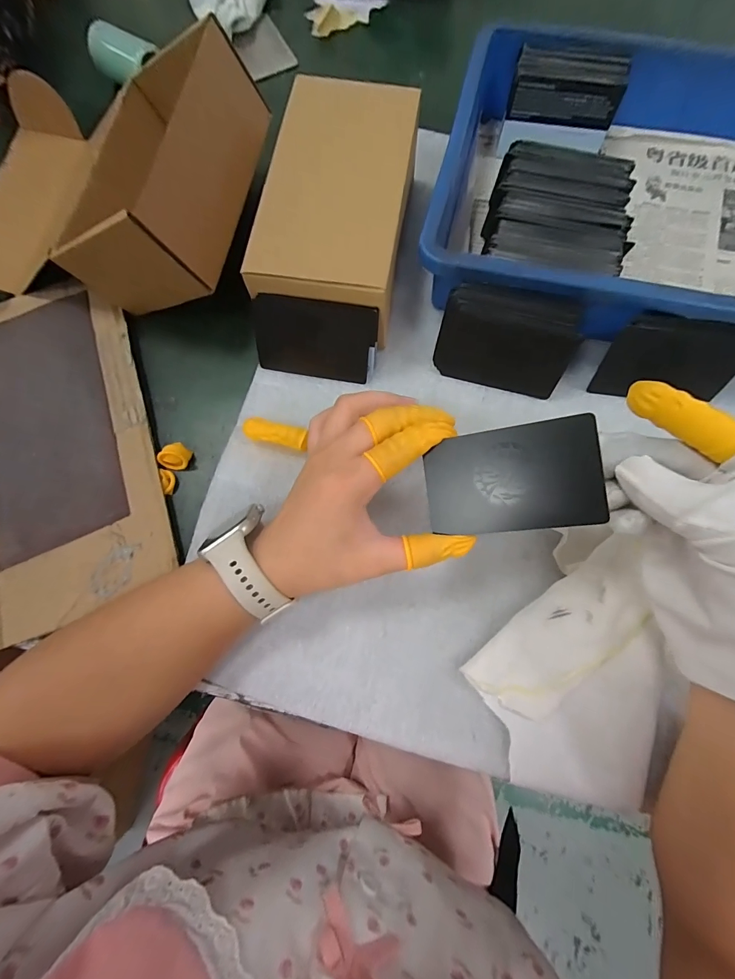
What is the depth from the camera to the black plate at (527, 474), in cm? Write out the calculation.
Edge pixels: (426, 490), (602, 467)
Physical size parallel to the image plane ≈ 9.3 cm
Apparent size = sqrt((602 - 426)^2 + (490 - 467)^2) = 177 px
Focal length ≈ 380 px
Depth = focal length * physical size / apparent size = 380 * 9.3 / 177 = 20.0 cm
